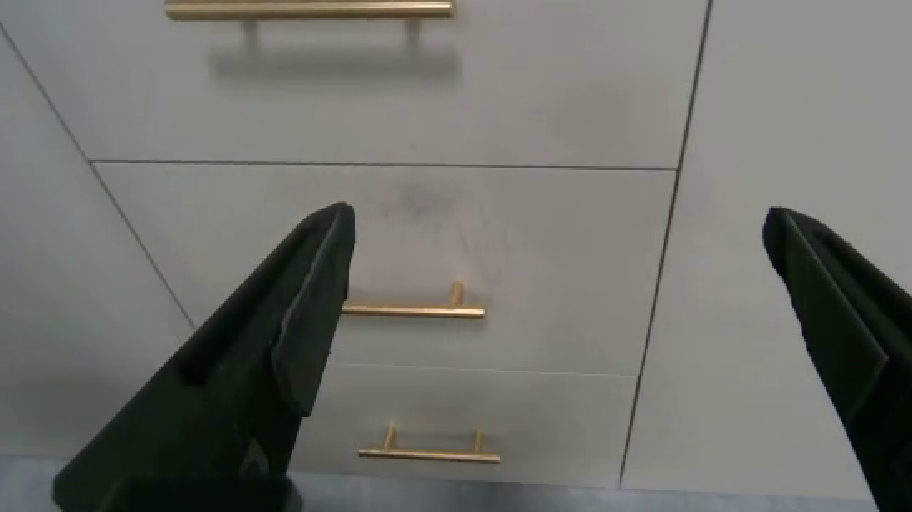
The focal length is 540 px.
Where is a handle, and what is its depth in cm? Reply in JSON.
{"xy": [236, 5], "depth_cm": 27.8}
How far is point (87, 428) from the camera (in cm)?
62.3
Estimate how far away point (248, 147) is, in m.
0.356
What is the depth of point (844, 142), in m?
0.353
